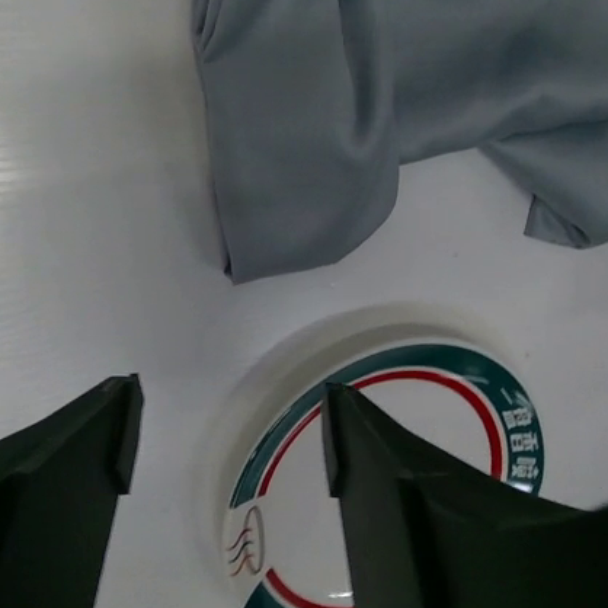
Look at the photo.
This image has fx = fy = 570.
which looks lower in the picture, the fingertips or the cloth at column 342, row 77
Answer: The fingertips.
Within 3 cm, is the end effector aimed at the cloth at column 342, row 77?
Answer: No.
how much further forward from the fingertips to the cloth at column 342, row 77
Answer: Approx. 12.3 cm.
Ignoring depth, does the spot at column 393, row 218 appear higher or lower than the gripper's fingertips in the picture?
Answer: Higher.
